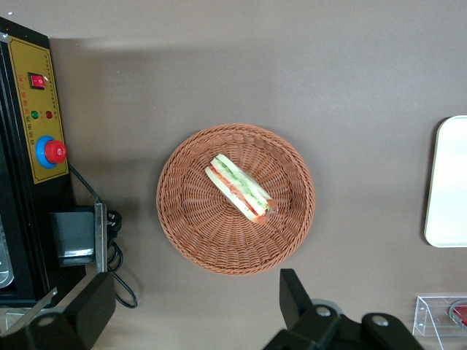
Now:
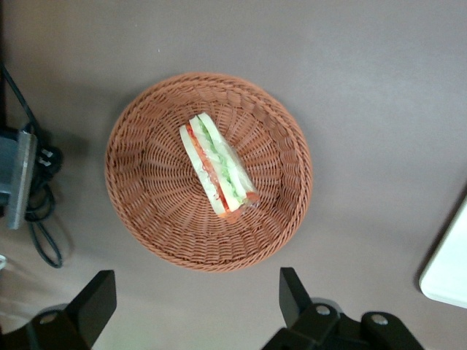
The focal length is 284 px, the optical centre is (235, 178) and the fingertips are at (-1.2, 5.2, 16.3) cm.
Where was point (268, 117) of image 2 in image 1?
[266, 143]
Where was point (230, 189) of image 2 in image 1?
[255, 201]
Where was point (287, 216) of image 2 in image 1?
[302, 211]
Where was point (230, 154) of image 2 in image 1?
[247, 177]
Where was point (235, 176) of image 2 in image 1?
[255, 191]
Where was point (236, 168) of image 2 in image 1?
[254, 186]
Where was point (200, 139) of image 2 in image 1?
[222, 173]
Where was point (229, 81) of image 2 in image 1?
[232, 127]
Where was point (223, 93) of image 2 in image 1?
[229, 136]
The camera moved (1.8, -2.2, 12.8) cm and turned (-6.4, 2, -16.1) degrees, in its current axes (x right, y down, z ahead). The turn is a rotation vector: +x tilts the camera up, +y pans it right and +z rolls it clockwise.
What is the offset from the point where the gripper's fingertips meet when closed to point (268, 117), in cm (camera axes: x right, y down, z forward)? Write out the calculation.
Match in image 1: (266, 143)
Lens distortion: small
Without the rotation = (266, 143) rotated by (6.4, -2, 16.1) degrees = (270, 120)
Parallax in y = 120 - 117 = 3 px, too small to triangulate
Estimated depth: about 37.3 cm
Right of the camera = (x - centre x) * depth / focal length = (268 - 235) * 37.3 / 284 = 4.3 cm
Down from the camera = (y - centre y) * depth / focal length = (117 - 178) * 37.3 / 284 = -8.0 cm
Offset = (right, down, depth) - fingertips = (4.3, -8.0, 37.3) - (-1.2, 5.2, 16.3) = (5.5, -13.2, 21.0) cm
Between the fingers? no
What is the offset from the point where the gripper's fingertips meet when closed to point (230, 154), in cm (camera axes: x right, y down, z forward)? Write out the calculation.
Match in image 1: (247, 177)
Lens distortion: small, but the parallax is too slight for a reliable depth
Estimated depth: about 36.3 cm
Right of the camera = (x - centre x) * depth / focal length = (230 - 235) * 36.3 / 284 = -0.6 cm
Down from the camera = (y - centre y) * depth / focal length = (154 - 178) * 36.3 / 284 = -3.1 cm
Offset = (right, down, depth) - fingertips = (-0.6, -3.1, 36.3) - (-1.2, 5.2, 16.3) = (0.6, -8.3, 20.0) cm
Between the fingers? no
